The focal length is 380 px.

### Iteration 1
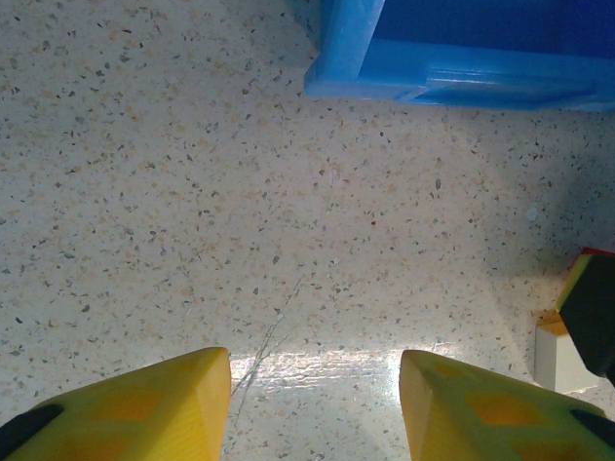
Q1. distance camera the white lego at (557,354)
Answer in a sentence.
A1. The distance from the camera to the white lego at (557,354) comes out to 8.6in.

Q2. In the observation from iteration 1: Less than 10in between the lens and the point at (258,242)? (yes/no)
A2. Yes


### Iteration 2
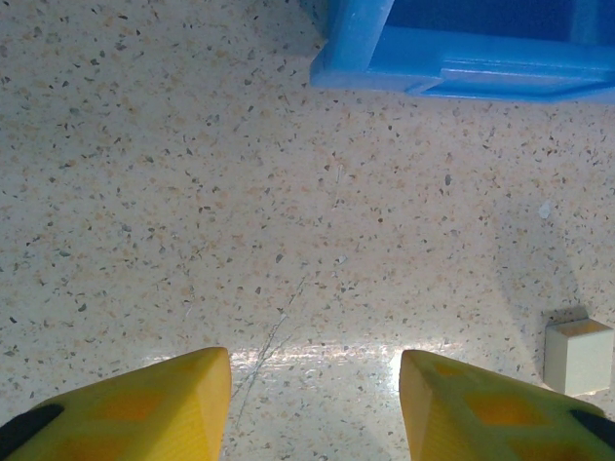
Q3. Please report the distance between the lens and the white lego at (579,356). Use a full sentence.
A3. The z-distance from the camera to the white lego at (579,356) is 8.4in.

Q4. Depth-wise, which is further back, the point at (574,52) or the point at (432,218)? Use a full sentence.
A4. Ranking the point at (574,52) and the point at (432,218) by depth, the farther comes out as the point at (432,218).

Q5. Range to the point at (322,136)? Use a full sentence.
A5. The camera sees the point at (322,136) at a depth of 7.0in.

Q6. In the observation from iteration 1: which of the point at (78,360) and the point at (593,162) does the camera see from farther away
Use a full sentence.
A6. Of the point at (78,360) and the point at (593,162), the more remote from the camera is the point at (593,162).

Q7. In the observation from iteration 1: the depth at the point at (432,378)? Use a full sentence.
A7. The point at (432,378) has a depth from the camera of 2.9in.


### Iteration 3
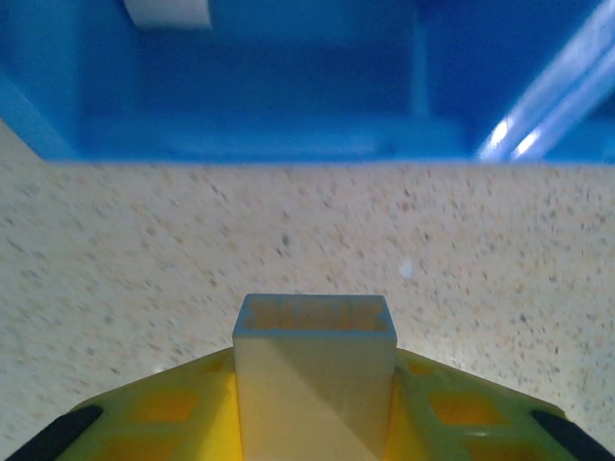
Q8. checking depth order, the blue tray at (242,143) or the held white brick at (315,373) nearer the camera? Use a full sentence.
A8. Depth-wise, of the blue tray at (242,143) and the held white brick at (315,373), the nearer is the held white brick.

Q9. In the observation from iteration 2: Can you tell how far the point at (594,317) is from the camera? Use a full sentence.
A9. The photo places the point at (594,317) at a depth of 9.0in.

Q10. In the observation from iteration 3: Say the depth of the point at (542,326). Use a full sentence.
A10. The distance between the lens and the point at (542,326) is 8.1in.

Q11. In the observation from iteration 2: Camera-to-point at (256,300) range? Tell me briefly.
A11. From the lens, the point at (256,300) is about 7.3in away.

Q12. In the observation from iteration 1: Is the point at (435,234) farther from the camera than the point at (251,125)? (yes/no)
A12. Yes

